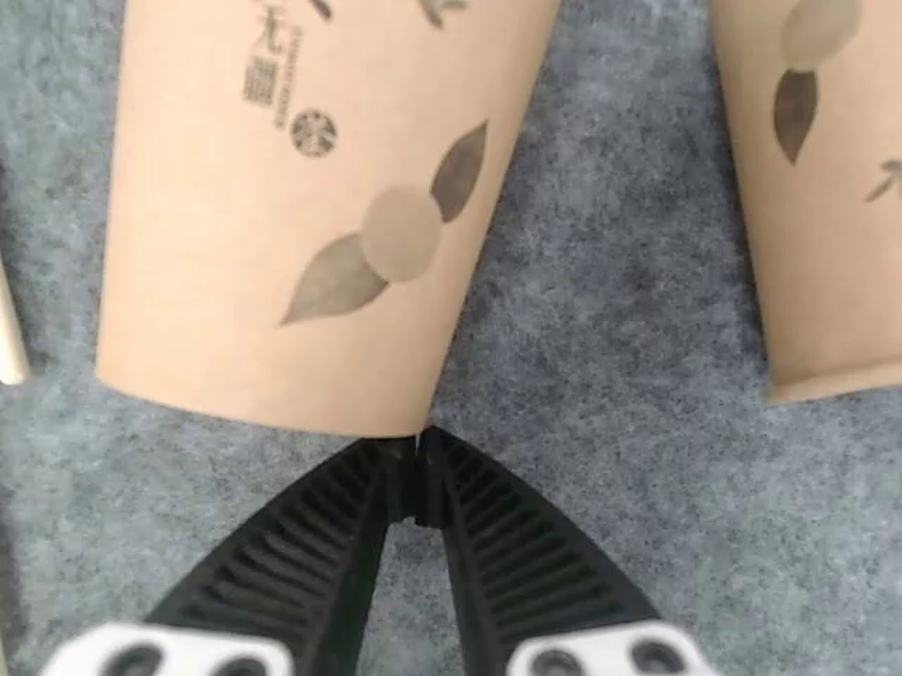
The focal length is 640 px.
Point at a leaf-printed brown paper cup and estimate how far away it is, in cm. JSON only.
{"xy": [314, 151], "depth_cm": 8.4}
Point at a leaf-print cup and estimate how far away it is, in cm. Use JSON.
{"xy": [809, 66], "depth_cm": 10.3}
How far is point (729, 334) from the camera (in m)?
0.144
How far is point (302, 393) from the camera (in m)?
0.091
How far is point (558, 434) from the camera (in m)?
0.139
